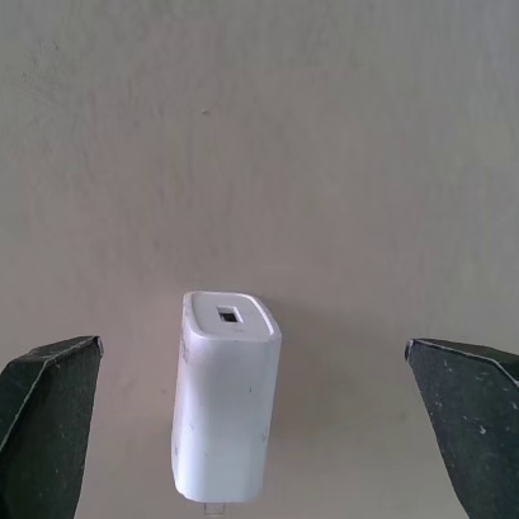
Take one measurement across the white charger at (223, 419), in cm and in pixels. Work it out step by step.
True size ~ 5.7 cm
Edges: (217, 503), (234, 293)
Apparent size = sqrt((234 - 217)**2 + (503 - 293)**2) = 211 px
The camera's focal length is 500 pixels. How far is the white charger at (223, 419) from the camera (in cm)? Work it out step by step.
Depth = focal length * true size / apparent size = 500 * 5.7 / 211 = 13.5 cm
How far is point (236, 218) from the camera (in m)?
0.146
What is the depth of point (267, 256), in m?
0.152
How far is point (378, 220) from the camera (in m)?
0.155
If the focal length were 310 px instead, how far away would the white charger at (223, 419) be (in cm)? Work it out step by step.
Depth = focal length * true size / apparent size = 310 * 5.7 / 211 = 8.4 cm
